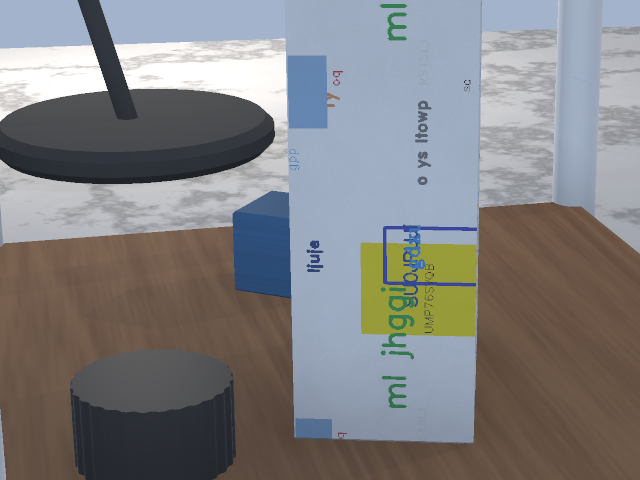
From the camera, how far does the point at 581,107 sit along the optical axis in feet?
2.499

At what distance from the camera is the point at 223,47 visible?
122.1 cm

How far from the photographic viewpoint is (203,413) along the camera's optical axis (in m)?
0.496

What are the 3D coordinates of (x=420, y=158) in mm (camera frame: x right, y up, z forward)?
(31, 25, 497)

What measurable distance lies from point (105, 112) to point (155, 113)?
0.099 ft

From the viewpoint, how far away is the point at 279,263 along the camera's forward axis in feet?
2.156

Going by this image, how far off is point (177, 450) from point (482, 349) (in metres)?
0.154

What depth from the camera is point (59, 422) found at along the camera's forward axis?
0.547 m

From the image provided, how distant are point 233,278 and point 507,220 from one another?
14.7cm

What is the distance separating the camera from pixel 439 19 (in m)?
0.483

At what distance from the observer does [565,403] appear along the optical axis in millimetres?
556

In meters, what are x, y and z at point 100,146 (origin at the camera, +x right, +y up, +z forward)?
(-0.119, 0.051, 0.872)

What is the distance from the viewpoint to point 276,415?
550 mm

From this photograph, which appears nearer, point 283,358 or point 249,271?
point 283,358

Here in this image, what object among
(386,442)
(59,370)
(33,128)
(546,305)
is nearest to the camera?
(386,442)

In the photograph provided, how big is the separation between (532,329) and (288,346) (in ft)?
0.314

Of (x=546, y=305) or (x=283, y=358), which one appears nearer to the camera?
(x=283, y=358)
